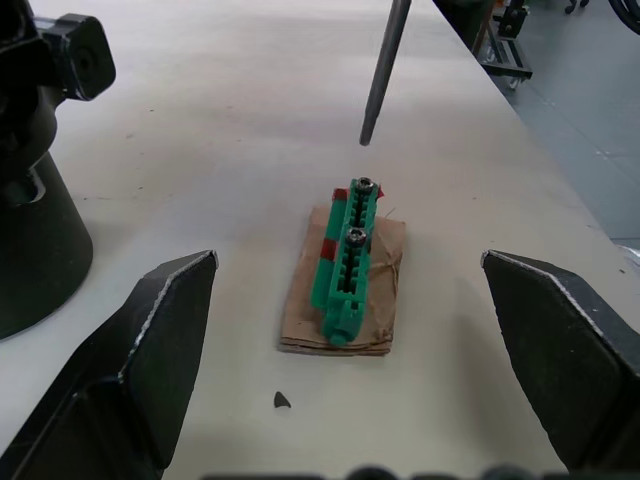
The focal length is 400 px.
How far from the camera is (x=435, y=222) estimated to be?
0.429 feet

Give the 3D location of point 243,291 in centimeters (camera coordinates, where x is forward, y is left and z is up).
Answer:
(10.7, 2.0, -1.5)

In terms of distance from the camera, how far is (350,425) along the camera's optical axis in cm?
8.4

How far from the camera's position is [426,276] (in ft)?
0.375

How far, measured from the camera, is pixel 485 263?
0.097 m

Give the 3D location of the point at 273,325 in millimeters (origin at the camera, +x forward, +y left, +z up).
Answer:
(100, 11, -23)

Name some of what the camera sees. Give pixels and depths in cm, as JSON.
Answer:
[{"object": "brown scrap", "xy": [385, 301], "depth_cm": 10.4}, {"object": "small green-and-black block", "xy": [345, 262], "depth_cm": 9.8}]

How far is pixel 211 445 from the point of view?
80mm

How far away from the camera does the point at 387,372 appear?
93 mm

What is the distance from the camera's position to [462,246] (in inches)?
4.87

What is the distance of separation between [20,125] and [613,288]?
0.153 m

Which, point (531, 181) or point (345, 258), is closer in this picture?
point (345, 258)

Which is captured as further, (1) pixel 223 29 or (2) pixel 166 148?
(1) pixel 223 29

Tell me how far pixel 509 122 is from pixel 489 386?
136 millimetres

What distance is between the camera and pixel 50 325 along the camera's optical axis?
0.097m

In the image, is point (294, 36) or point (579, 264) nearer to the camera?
point (579, 264)

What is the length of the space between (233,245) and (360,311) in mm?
50
